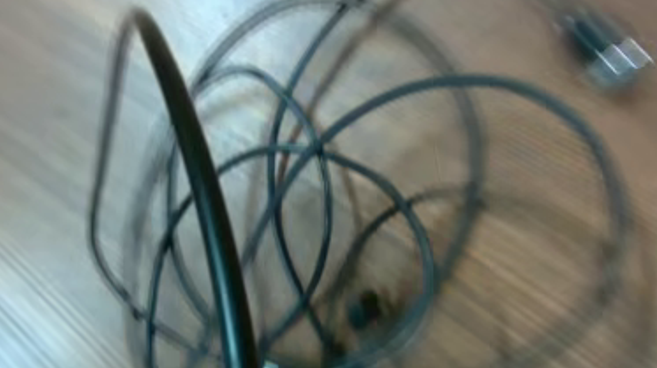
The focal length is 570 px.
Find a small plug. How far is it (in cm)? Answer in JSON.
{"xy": [613, 58], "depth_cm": 21.7}
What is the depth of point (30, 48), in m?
0.310
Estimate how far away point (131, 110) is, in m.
0.288
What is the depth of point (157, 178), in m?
0.282
